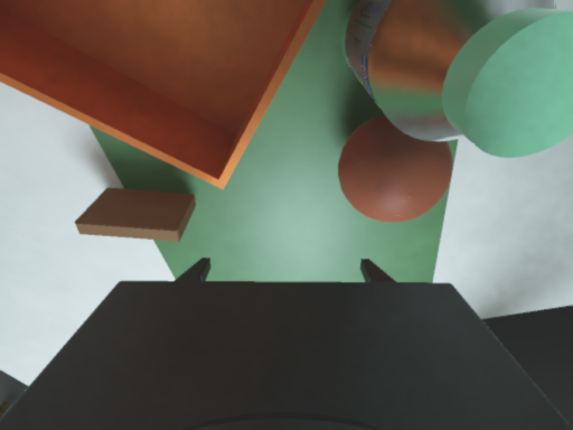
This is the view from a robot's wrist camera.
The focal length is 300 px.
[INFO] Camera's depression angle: 54°
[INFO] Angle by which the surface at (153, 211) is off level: 90°
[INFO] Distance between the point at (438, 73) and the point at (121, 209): 201 mm
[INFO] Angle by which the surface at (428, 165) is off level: 35°
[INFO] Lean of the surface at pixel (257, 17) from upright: 90°
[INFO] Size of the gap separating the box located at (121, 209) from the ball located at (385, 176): 107 mm
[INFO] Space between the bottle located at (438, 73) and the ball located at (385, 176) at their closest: 9 mm
